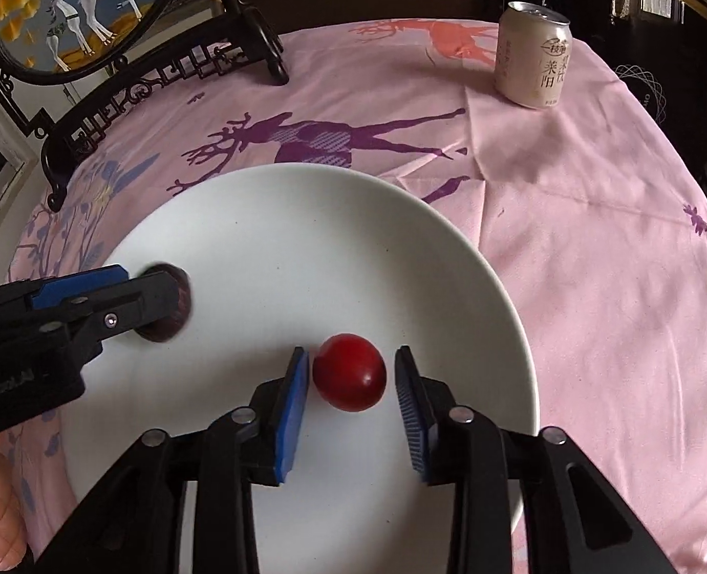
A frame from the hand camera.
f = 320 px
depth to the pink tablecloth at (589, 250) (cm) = 14.3
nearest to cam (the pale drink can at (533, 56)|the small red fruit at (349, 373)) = small red fruit
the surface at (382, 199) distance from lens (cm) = 14.6
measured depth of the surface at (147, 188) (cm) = 23.3
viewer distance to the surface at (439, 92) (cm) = 22.8
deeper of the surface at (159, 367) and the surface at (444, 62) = surface at (444, 62)
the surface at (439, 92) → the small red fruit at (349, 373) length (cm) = 24.3
